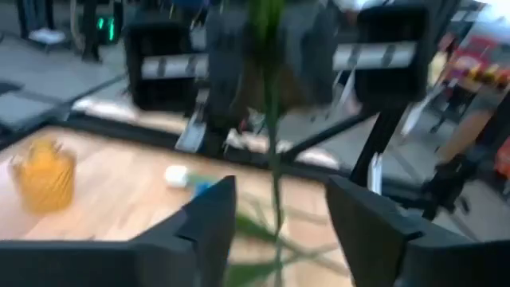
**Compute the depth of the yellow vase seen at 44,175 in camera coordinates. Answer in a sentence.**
The depth of the yellow vase seen at 44,175 is 35.0 centimetres.

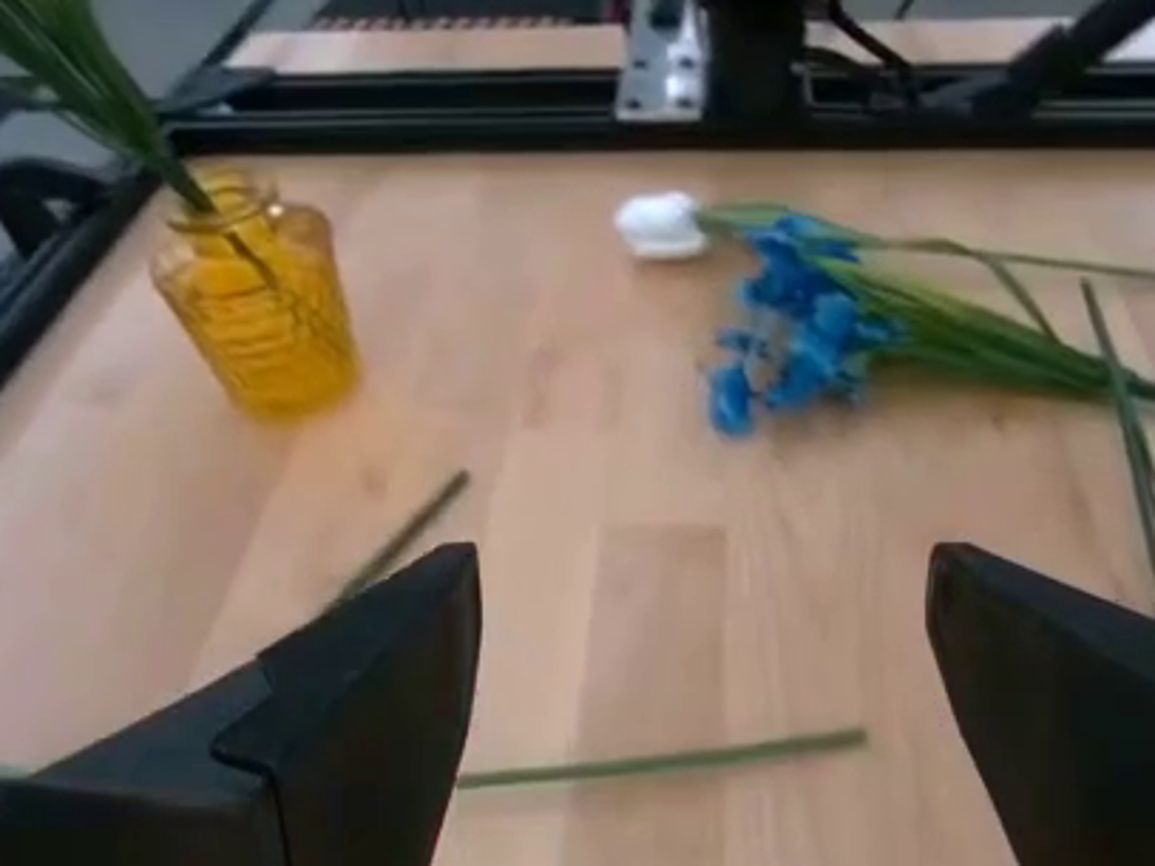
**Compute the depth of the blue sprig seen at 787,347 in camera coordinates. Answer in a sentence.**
The depth of the blue sprig seen at 787,347 is 39.5 centimetres.

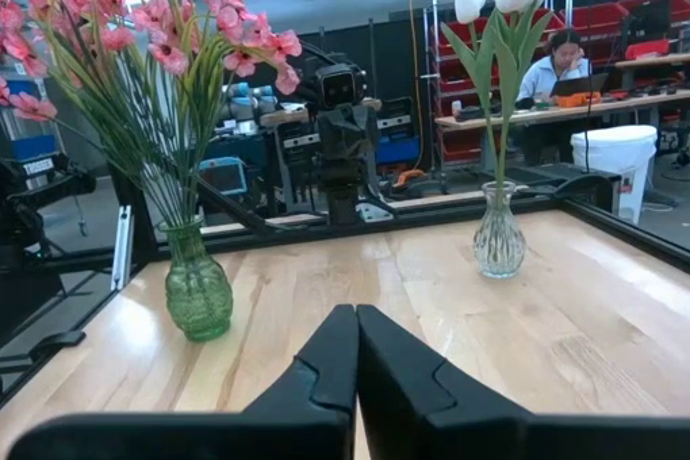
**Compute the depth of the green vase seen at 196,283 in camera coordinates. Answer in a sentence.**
The depth of the green vase seen at 196,283 is 46.9 centimetres.

